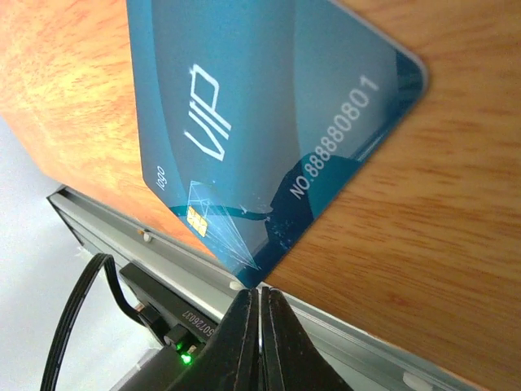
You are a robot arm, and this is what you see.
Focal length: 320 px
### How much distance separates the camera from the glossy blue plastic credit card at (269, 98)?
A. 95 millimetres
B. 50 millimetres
B

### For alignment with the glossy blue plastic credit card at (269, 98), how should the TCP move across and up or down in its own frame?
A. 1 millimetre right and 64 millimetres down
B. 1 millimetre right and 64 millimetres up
B

